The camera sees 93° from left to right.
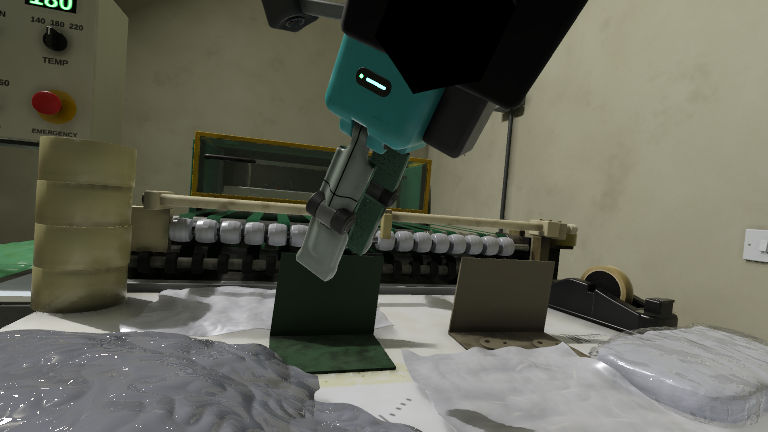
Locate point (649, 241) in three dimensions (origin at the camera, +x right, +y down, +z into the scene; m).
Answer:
(0.934, 0.090, 1.286)

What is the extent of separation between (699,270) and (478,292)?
1102mm

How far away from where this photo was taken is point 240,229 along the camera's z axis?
565 mm

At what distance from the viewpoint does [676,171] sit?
1215 mm

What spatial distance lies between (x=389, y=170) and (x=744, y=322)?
4.271ft

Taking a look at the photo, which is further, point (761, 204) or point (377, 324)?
point (761, 204)

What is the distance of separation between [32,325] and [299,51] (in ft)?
9.554

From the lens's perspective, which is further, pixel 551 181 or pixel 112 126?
pixel 551 181

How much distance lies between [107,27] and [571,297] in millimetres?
970

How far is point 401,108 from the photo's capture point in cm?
16.5

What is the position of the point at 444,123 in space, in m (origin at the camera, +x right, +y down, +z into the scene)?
(0.029, -0.045, 0.178)

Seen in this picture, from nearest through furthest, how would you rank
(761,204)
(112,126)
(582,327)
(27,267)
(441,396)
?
(441,396) → (582,327) → (112,126) → (761,204) → (27,267)

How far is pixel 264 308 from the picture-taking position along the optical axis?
43.6cm

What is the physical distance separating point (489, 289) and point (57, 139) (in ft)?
1.682

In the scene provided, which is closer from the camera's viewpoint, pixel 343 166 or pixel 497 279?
pixel 343 166

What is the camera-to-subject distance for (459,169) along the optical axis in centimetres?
267.1

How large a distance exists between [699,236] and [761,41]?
0.568 m

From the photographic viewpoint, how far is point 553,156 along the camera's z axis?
1764 millimetres

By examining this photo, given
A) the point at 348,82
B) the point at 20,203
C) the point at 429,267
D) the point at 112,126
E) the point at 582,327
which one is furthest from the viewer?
the point at 20,203

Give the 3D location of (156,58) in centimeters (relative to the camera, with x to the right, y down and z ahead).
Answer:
(-162.9, -112.8, 261.8)

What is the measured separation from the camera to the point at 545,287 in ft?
1.534

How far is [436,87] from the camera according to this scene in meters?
0.019

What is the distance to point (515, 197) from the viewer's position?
6.637 feet
